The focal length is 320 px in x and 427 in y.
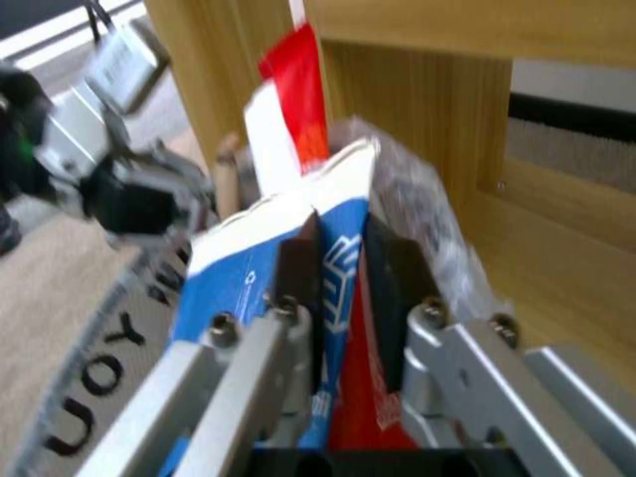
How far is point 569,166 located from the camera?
28.08 inches

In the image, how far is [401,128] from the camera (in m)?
0.426

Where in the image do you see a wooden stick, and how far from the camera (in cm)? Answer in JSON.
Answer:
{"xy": [226, 173], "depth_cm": 22.1}

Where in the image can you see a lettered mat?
(99, 377)

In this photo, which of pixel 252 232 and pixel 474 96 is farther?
pixel 474 96

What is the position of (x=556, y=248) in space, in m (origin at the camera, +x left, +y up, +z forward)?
(-0.382, -0.010, 0.510)

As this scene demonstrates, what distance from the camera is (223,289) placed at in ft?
0.535

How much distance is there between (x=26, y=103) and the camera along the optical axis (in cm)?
19.1

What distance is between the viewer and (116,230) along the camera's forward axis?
0.201 meters

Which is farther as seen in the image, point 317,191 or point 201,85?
point 201,85

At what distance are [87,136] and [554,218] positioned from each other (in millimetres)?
644

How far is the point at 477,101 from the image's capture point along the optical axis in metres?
0.516

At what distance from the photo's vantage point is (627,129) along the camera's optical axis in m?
0.693

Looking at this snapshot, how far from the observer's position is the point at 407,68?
0.396m

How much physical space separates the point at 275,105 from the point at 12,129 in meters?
0.155

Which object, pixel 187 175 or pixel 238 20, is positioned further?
pixel 238 20

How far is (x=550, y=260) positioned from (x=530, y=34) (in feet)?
1.361

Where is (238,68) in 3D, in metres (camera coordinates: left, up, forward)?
(0.247, 0.393, 0.979)

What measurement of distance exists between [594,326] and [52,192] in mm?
599
